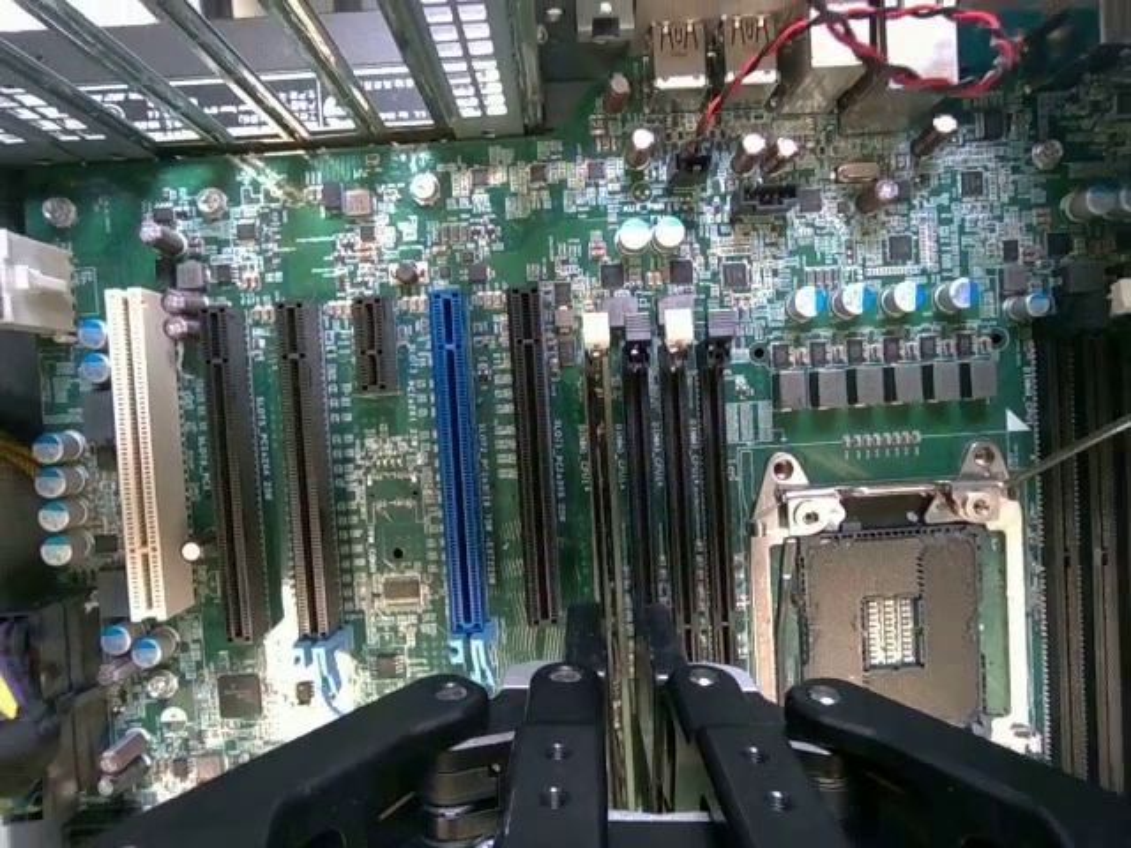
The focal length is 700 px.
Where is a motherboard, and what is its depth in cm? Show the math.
Location: (391, 405)
Endpoints: (41, 454), (1038, 397)
Size in pixels = sqrt((1038 - 41)^2 + (454 - 397)^2) = 999 px
Actual size: about 27.2 cm
Depth = focal length * actual size / size in pixels = 700 * 27.2 / 999 = 19.1 cm
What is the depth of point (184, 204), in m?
0.190
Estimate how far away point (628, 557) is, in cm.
19.2
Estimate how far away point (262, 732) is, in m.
0.196
